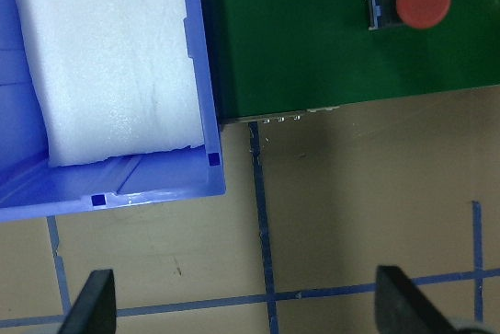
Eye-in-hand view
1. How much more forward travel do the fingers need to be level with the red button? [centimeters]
18.3
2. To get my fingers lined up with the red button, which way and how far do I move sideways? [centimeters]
right 15.1
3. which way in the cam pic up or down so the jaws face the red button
up
